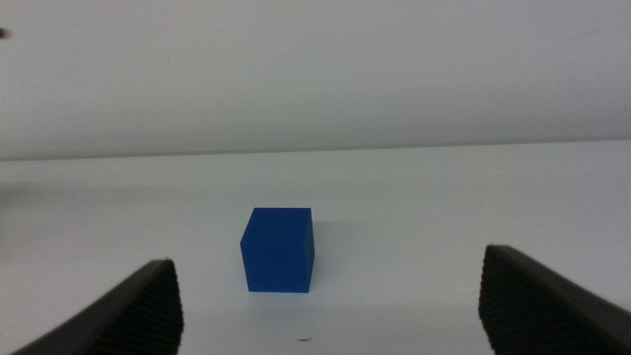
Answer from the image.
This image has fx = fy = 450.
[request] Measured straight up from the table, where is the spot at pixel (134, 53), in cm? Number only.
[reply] 12.0
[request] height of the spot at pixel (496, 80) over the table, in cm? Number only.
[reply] 6.9
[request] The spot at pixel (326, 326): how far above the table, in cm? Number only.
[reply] 0.0
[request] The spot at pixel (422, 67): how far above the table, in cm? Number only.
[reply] 8.9
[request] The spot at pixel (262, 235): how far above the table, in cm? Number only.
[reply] 5.0
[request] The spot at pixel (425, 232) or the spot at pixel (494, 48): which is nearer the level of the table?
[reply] spot at pixel (425, 232)
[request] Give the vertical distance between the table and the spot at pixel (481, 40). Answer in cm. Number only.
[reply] 12.3
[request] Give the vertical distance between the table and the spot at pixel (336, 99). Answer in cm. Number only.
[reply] 4.7
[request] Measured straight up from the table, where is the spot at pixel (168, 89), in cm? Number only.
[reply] 6.7
